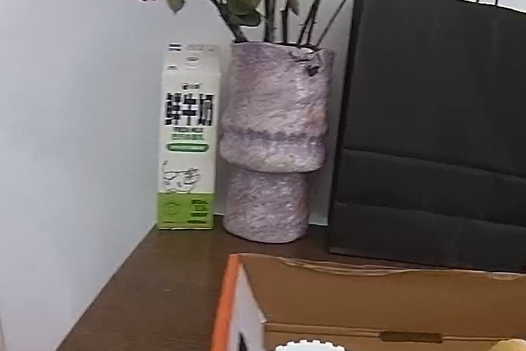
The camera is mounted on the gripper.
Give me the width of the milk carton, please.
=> 2.7 inches
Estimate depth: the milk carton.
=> 23.1 inches
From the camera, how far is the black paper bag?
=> 22.5 inches
